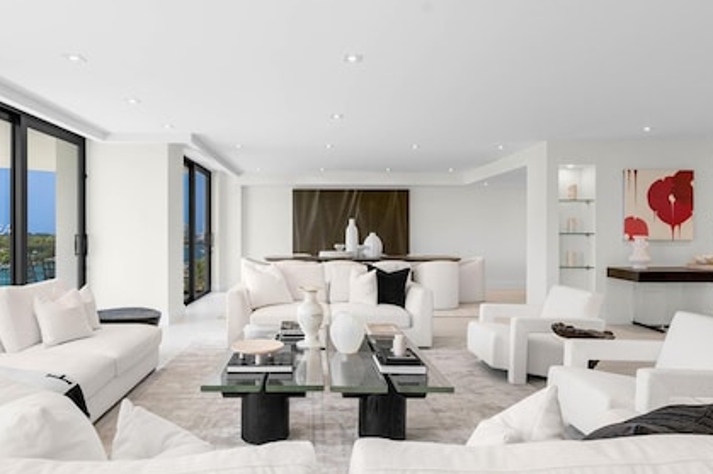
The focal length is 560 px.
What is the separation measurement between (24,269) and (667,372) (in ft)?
18.2

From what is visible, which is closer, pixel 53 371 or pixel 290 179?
pixel 53 371

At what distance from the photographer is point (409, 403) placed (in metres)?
3.87

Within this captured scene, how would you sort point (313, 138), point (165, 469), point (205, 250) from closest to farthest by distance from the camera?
point (165, 469)
point (313, 138)
point (205, 250)

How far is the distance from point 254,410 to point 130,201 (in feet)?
15.6

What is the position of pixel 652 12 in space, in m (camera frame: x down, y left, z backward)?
(-1.22, -1.61, -3.06)

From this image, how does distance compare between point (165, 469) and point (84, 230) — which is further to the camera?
point (84, 230)

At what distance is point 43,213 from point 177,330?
2.01 metres

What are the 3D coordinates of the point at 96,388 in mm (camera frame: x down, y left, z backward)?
(914, 1574, -3316)

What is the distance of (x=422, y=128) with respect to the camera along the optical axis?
254 inches

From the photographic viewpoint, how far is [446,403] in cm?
387

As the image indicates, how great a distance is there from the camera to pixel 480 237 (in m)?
12.1

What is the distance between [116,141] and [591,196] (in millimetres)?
6171

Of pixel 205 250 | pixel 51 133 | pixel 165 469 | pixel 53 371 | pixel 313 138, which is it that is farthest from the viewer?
pixel 205 250

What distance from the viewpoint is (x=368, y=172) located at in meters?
11.5

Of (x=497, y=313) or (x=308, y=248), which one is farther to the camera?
(x=308, y=248)

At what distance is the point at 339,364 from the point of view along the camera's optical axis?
3.43 m

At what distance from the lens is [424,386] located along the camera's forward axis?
2.97 metres

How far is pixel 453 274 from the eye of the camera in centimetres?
790

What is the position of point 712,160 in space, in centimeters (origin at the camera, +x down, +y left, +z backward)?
(-99, -458, -731)

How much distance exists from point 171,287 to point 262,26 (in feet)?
15.3

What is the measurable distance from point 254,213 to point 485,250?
5.04 m

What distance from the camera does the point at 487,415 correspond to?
143 inches
